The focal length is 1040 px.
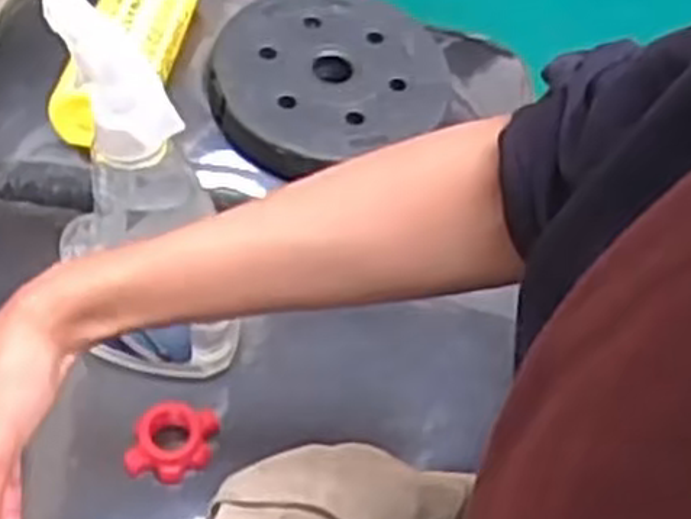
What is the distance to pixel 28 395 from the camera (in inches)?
17.02

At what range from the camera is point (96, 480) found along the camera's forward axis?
0.57 metres

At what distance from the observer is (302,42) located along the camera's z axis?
0.77 metres

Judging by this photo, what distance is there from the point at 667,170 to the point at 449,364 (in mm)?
344

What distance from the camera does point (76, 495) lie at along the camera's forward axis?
566mm

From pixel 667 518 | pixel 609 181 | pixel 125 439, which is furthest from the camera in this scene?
pixel 125 439

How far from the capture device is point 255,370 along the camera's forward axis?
0.61 metres

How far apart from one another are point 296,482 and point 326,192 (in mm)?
173

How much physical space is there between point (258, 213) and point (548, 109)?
0.410ft

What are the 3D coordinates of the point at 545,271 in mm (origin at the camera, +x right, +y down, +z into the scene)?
(69, 4, 365)

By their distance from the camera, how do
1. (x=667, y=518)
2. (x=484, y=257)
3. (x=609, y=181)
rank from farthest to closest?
1. (x=484, y=257)
2. (x=609, y=181)
3. (x=667, y=518)

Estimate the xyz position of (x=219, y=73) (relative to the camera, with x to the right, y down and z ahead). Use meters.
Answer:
(-0.090, -0.132, 0.734)

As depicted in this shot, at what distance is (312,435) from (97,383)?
12.5 cm

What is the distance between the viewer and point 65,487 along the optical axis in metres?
0.57

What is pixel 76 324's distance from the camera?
0.44 meters

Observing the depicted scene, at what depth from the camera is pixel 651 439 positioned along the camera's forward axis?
21.9 centimetres

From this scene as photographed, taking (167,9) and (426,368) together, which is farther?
(167,9)

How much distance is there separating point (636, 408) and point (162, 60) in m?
0.57

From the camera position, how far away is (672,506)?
0.21 m

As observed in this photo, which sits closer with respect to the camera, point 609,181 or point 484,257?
point 609,181

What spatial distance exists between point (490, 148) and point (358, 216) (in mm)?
57

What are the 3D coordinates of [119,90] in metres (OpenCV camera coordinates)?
(-0.101, -0.075, 0.458)
